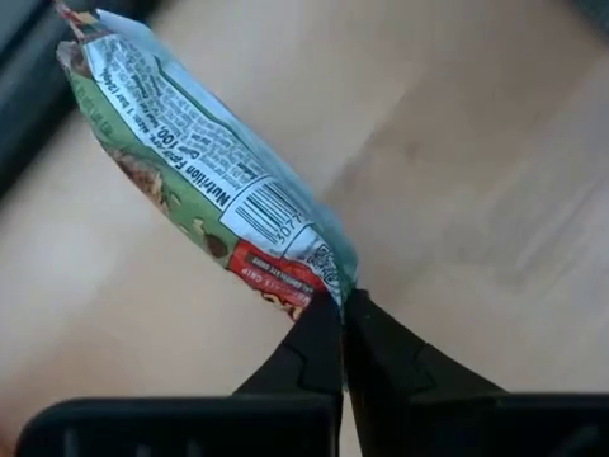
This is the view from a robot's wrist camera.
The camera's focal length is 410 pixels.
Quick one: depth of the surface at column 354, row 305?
96 millimetres
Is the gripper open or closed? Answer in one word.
Closed
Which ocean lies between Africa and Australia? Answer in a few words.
The Indian Ocean
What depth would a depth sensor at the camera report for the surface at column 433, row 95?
155 millimetres
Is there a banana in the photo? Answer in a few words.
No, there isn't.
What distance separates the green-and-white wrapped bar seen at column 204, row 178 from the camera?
109 millimetres
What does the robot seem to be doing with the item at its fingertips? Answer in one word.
Grasping
